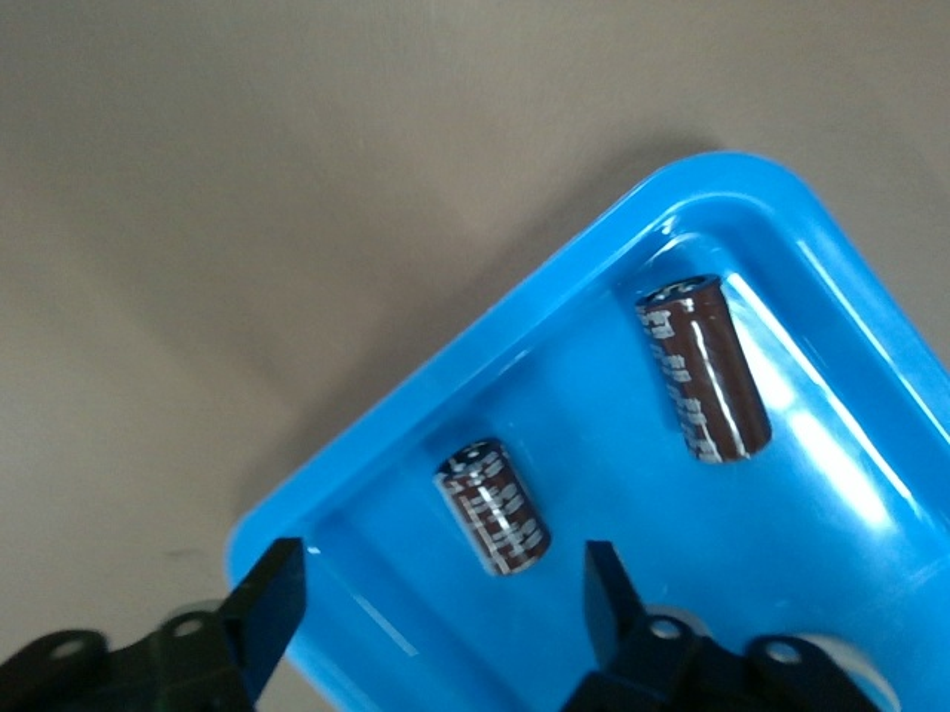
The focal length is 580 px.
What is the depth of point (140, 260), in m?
0.241
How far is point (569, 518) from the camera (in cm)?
24.4
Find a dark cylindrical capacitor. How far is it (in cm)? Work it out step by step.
Position in the image: (685, 318)
Endpoints: (674, 284), (735, 459)
Size in the image = sqrt((735 - 674)**2 + (459 - 284)**2) = 185 px
Real size ~ 6.5 cm
Depth = focal length * real size / size in the image = 580 * 6.5 / 185 = 20.4 cm
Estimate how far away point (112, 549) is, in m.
0.283
